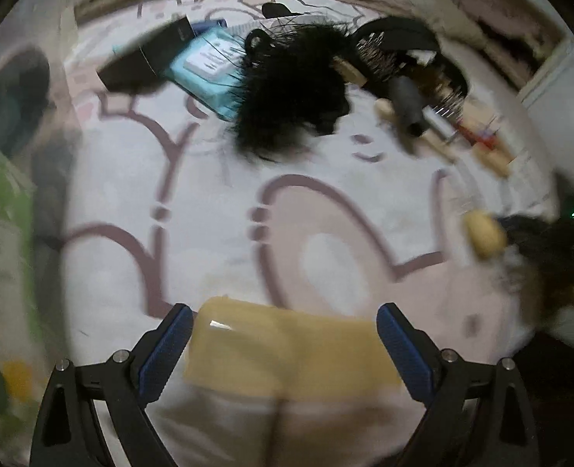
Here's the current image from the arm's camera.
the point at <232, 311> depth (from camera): 15 centimetres
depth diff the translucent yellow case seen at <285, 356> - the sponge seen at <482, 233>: -5 centimetres
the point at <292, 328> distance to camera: 16 centimetres
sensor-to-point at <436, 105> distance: 25 centimetres
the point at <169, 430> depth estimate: 11 centimetres
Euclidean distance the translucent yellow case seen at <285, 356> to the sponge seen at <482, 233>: 24 centimetres
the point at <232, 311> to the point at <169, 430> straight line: 11 centimetres
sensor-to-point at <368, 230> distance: 20 centimetres
